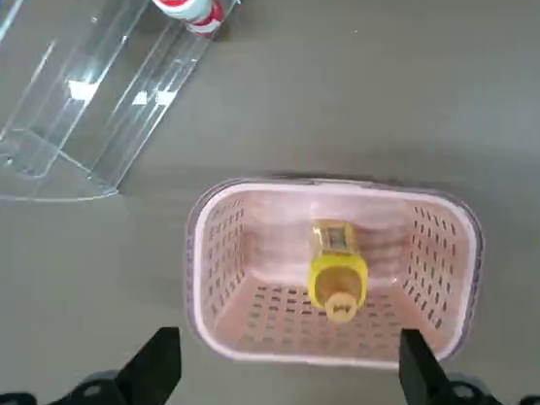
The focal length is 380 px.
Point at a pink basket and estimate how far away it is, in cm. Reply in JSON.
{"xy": [442, 256], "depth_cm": 43.9}
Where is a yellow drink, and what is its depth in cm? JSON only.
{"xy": [337, 270], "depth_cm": 37.4}
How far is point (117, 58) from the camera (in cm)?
49.7
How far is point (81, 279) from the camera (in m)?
0.570
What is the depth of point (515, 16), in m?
0.491
